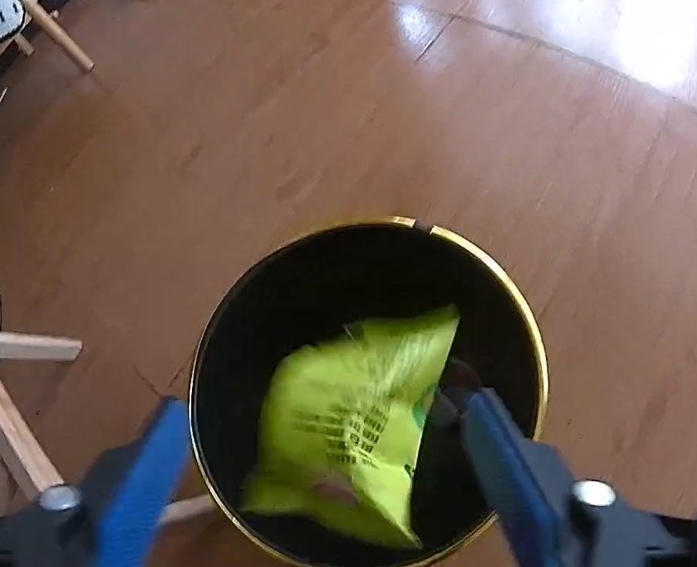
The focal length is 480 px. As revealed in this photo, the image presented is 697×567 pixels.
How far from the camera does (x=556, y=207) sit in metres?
0.565

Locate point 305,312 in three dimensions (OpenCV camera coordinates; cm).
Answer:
(-3.7, 2.6, 41.5)

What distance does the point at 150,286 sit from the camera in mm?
701

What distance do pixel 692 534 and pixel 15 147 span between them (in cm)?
146.4

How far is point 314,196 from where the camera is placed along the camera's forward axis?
673mm

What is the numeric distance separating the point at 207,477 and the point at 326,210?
438 mm

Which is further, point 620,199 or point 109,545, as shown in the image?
point 620,199

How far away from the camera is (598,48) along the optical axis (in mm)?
641

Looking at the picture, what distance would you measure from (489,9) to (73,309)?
36.34 inches

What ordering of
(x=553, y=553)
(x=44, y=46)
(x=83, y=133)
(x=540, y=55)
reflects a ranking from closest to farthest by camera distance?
(x=553, y=553) → (x=540, y=55) → (x=83, y=133) → (x=44, y=46)

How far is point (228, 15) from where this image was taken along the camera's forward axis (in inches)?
36.98

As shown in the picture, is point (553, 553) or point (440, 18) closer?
point (553, 553)

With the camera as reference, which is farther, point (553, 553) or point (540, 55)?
point (540, 55)

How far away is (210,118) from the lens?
80.7 centimetres

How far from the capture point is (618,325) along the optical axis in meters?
0.490

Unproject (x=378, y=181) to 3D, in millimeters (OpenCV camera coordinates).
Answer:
(42, -142, 653)

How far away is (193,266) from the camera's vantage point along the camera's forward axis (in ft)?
2.265

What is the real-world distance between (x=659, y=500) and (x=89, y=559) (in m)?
0.556

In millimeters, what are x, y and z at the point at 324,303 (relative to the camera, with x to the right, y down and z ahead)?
(-21, 18, 418)

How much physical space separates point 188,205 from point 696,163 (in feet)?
2.602

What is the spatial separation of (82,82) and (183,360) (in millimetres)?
901

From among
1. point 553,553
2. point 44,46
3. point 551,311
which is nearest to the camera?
point 553,553

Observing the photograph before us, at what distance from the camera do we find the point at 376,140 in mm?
681
